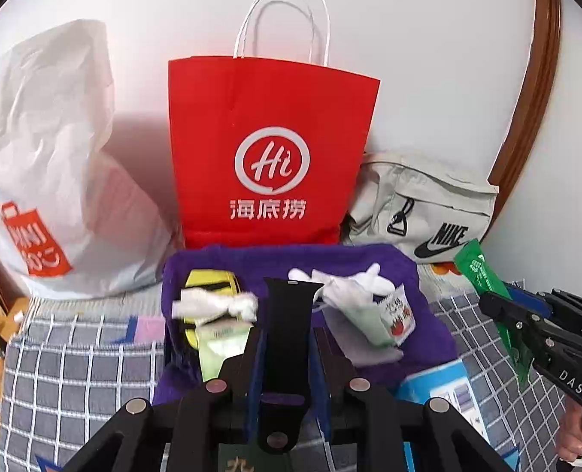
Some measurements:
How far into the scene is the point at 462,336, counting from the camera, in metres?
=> I'd estimate 0.32 metres.
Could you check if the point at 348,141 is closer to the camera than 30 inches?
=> yep
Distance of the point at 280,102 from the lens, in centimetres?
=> Roughly 25 centimetres.
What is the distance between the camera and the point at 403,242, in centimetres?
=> Depth: 40 centimetres.
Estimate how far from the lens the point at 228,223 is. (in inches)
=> 13 inches from the camera.
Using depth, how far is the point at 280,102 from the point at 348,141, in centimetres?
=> About 9 centimetres, straight-line.
